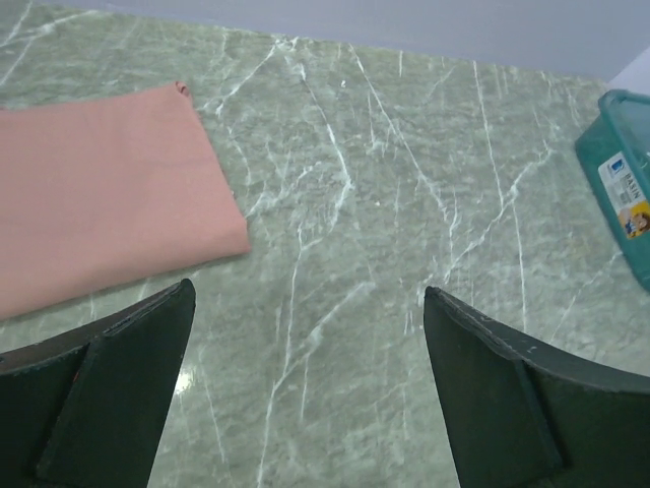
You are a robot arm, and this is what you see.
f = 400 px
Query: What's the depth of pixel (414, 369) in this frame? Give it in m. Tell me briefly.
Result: The distance between the lens and pixel (414, 369) is 0.413 m.
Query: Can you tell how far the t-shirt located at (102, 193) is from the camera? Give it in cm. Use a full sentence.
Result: The camera sees the t-shirt located at (102, 193) at a depth of 37.3 cm.
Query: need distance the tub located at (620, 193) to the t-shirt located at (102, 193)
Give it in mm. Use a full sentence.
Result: The t-shirt located at (102, 193) lies at a distance from the tub located at (620, 193) of about 684 mm.
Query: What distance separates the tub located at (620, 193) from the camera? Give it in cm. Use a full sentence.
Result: Measured from the camera, the tub located at (620, 193) is 58.4 cm away.
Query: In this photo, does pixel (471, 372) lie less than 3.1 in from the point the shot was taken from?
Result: No.
